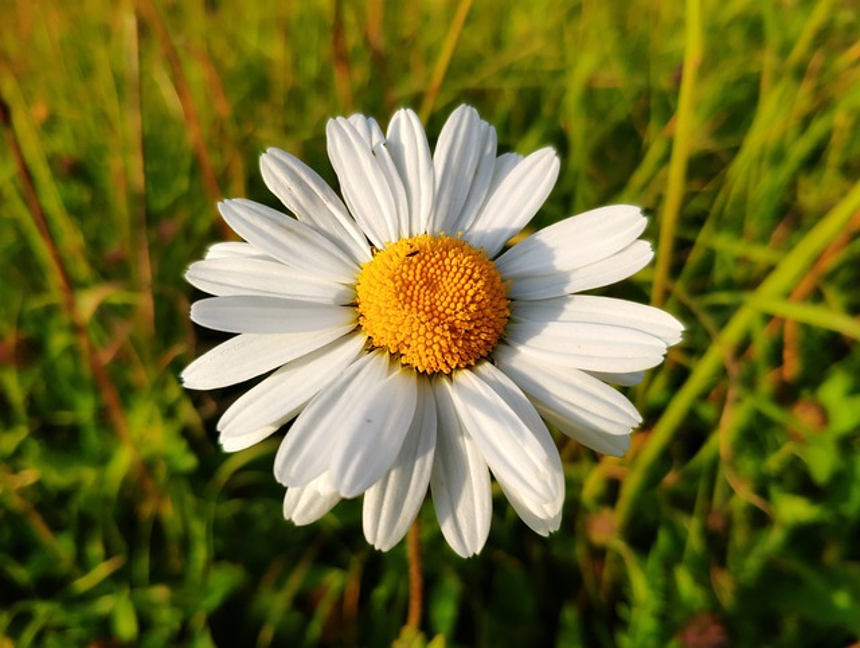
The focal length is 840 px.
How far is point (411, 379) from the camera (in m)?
0.084
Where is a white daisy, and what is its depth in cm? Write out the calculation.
Pixel: (425, 328)
Endpoints: (187, 276), (655, 365)
Size in pixels = sqrt((655 - 187)^2 + (365 - 276)^2) = 476 px
Actual size: about 4.8 cm
Distance = focal length * actual size / size in pixels = 840 * 4.8 / 476 = 8.5 cm
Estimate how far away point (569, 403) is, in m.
0.081
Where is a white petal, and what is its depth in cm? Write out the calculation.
Pixel: (458, 479)
Endpoints: (442, 378), (470, 554)
Size in pixels = sqrt((470 - 442)^2 + (554 - 378)^2) = 178 px
Actual size: about 1.7 cm
Distance = focal length * actual size / size in pixels = 840 * 1.7 / 178 = 8.0 cm
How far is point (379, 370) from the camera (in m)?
0.083
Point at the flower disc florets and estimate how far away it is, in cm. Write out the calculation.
Pixel: (433, 303)
Endpoints: (358, 282), (505, 323)
Size in pixels = sqrt((505 - 358)^2 + (323 - 282)^2) = 153 px
Actual size: about 1.6 cm
Distance = focal length * actual size / size in pixels = 840 * 1.6 / 153 = 8.8 cm
